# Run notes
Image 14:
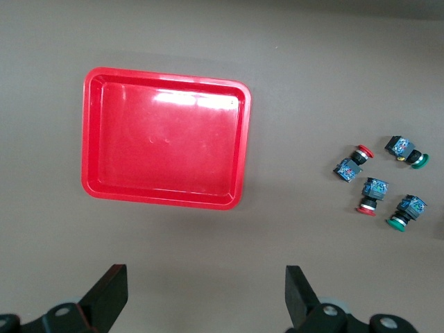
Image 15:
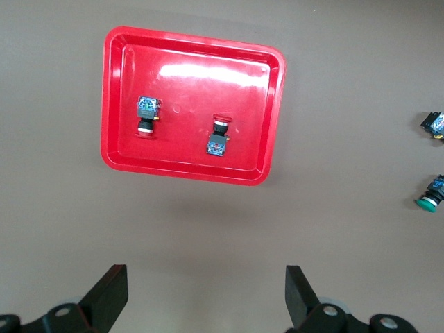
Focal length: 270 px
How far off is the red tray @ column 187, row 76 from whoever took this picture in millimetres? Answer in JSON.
{"answer_mm": 520}
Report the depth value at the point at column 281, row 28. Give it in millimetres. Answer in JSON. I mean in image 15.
{"answer_mm": 506}
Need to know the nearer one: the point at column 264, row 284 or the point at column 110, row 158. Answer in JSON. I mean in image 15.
{"answer": "point at column 110, row 158"}
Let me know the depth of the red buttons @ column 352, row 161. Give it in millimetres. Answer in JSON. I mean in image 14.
{"answer_mm": 554}
